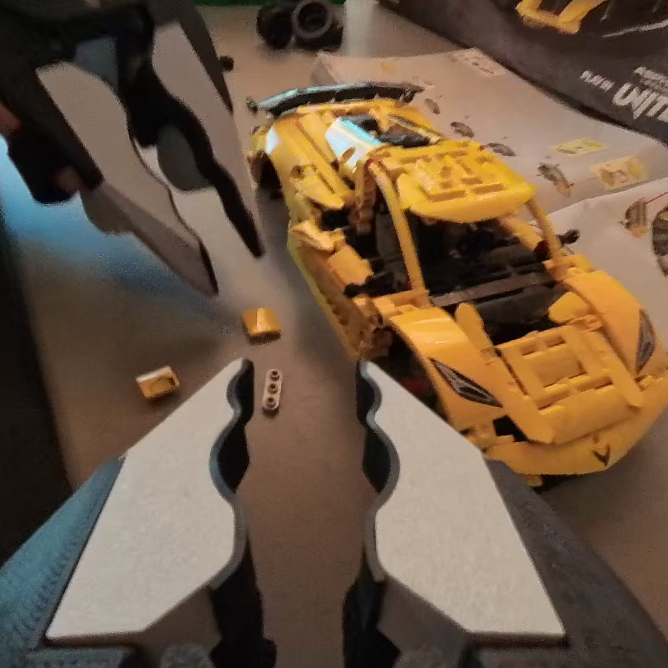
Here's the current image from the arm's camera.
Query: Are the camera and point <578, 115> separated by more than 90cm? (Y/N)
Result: N.
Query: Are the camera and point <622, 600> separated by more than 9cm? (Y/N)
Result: N.
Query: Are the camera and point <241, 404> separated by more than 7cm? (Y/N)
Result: Y.
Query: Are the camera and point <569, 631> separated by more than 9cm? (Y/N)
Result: N.
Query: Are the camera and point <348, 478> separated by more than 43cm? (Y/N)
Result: N.
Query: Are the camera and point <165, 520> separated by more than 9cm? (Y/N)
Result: N.
